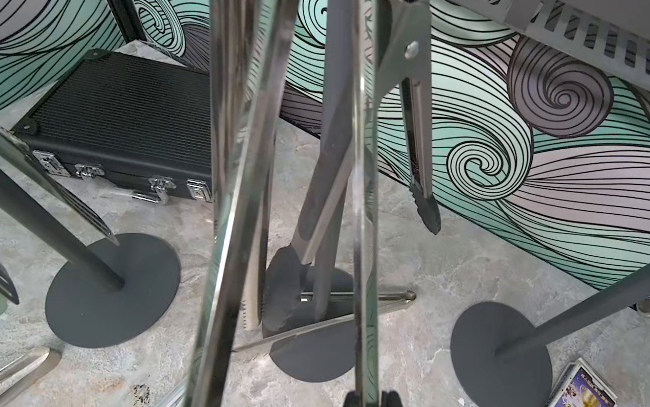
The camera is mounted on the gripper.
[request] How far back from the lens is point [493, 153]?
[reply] roughly 18.0 inches
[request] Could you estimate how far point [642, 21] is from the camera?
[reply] roughly 6.5 inches
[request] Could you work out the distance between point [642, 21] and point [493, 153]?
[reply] roughly 11.9 inches
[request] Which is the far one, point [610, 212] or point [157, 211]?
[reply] point [157, 211]
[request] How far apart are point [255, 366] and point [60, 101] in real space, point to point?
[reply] roughly 17.7 inches
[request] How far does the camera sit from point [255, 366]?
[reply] roughly 15.5 inches
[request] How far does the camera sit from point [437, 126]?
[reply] roughly 19.1 inches
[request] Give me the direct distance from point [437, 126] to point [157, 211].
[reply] roughly 16.6 inches
